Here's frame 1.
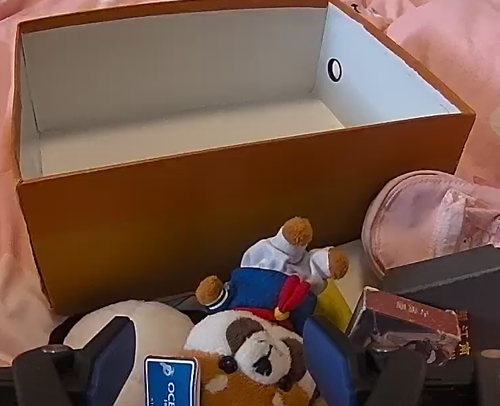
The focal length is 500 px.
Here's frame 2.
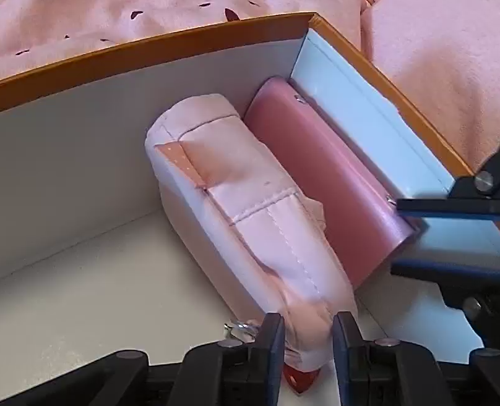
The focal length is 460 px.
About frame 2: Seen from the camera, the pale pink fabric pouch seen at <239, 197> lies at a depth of eighteen centimetres.
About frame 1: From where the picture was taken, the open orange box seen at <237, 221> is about thirty centimetres away.
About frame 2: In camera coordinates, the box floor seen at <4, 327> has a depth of twenty centimetres.
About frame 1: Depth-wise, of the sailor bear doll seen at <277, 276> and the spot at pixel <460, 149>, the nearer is the sailor bear doll seen at <277, 276>.
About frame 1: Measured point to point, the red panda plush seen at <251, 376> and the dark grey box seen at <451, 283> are twelve centimetres apart.
